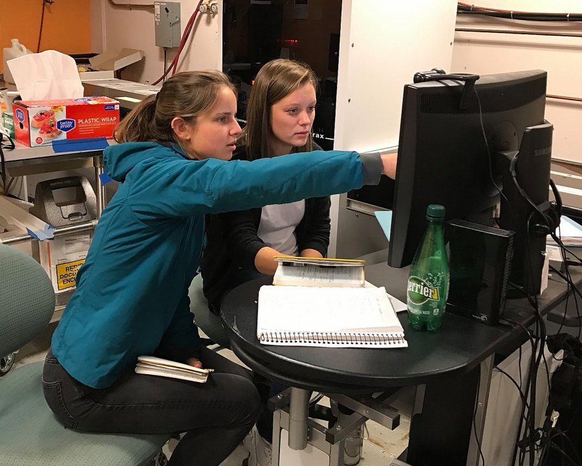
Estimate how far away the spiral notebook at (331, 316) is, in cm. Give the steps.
Edges: (257, 315), (398, 317)
Real span ≈ 24.5 cm
Apparent span = √((398 − 257)² + (317 − 315)²) = 141 px
Focal length ≈ 590 px
Depth = focal length × real span ÷ apparent span = 590 × 24.5 ÷ 141 = 102.5 cm
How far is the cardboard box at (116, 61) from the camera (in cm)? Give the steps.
Edges: (90, 65), (144, 55)
Real span ≈ 32.6 cm
Apparent span = √((144 − 90)² + (65 − 55)²) = 55 px
Depth = focal length × real span ÷ apparent span = 590 × 32.6 ÷ 55 = 349.7 cm
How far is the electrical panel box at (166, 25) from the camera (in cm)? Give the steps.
Edges: (168, 2), (168, 48)
Real span ≈ 25.0 cm
Apparent span = 48 − 2 = 46 px
Depth = focal length × real span ÷ apparent span = 590 × 25.0 ÷ 46 = 320.7 cm
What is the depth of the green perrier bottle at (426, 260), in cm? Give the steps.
Edges: (436, 204), (423, 330)
Real span ≈ 21.8 cm
Apparent span = √((436 − 423)² + (330 − 204)²) = 127 px
Depth = focal length × real span ÷ apparent span = 590 × 21.8 ÷ 127 = 101.3 cm
